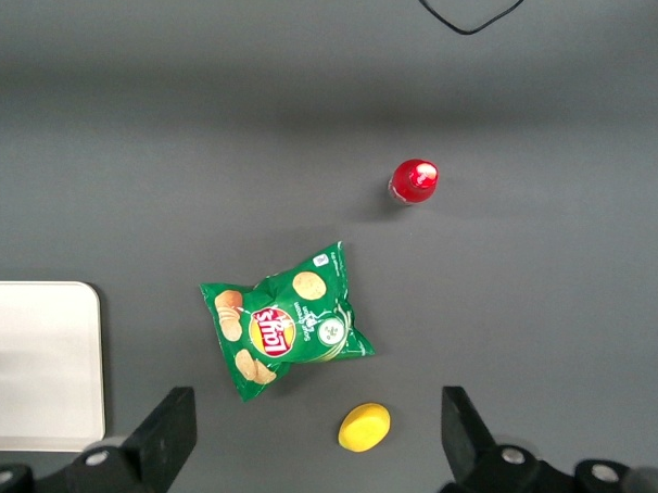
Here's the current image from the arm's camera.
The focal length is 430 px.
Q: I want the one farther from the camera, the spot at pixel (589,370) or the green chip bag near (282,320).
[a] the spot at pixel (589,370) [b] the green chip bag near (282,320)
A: [a]
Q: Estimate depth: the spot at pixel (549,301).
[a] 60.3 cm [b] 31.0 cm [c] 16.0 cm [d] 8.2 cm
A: [a]
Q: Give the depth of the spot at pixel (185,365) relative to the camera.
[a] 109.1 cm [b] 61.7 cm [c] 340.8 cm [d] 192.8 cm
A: [b]
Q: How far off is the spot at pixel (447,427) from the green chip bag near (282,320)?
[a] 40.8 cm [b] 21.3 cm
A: [a]
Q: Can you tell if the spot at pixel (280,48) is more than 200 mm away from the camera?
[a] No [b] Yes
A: [b]
